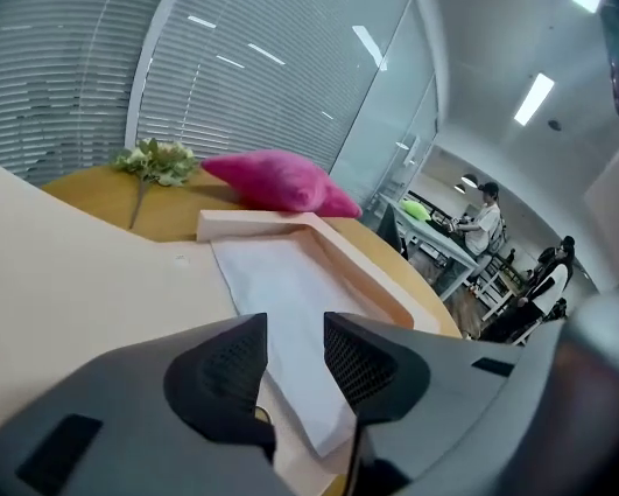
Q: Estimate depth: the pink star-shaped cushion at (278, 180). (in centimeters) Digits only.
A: 31.8
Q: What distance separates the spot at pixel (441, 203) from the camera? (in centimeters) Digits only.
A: 359.8
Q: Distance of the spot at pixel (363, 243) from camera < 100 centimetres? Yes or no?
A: yes
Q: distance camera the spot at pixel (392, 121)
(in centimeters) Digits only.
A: 129.9
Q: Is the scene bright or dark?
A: Bright
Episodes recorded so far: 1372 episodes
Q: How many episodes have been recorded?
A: 1372 episodes
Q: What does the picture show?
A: A gripper with two dark fingers reaches toward a shallow, light-coloured box holding a white sheet on a table, with a pink cushion, flowers and people in the background.
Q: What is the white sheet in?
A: A shallow, light-coloured box
